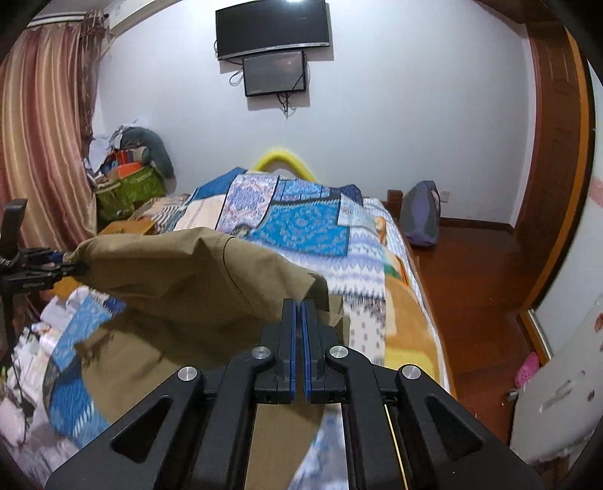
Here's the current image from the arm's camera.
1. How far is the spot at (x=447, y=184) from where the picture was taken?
About 141.8 centimeters.
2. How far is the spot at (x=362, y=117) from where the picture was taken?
About 127.3 centimeters.
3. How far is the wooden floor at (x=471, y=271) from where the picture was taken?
About 114.7 centimeters.
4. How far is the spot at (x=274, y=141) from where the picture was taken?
About 145.3 centimeters.
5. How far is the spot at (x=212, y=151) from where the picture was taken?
About 153.4 centimeters.
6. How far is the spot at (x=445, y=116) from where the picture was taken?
About 114.2 centimeters.
